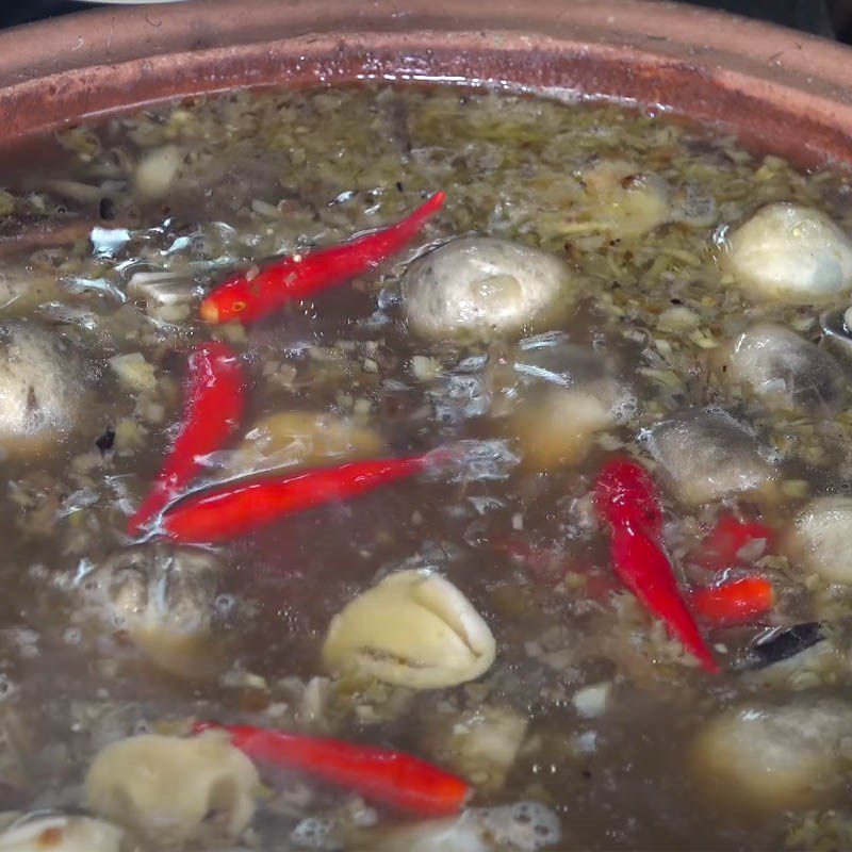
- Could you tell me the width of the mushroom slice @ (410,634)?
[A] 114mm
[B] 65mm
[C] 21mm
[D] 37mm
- [C]
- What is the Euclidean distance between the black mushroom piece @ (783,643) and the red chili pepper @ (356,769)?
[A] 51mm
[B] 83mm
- [B]
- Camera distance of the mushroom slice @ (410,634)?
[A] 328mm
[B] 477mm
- [A]
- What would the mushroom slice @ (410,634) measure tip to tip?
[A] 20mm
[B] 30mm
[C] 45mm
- [B]
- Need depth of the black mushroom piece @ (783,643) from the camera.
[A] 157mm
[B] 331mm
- [B]
